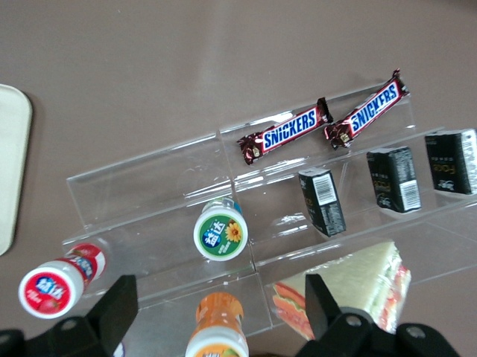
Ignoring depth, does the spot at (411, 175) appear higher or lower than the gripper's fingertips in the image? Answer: higher
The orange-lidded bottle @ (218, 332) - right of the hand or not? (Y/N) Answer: N
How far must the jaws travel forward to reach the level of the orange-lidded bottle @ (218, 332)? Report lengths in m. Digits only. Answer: 0.079
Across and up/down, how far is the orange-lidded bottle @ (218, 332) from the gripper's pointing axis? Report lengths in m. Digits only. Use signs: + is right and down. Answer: -0.010, 0.089
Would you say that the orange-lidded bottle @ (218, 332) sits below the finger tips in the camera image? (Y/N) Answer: Y
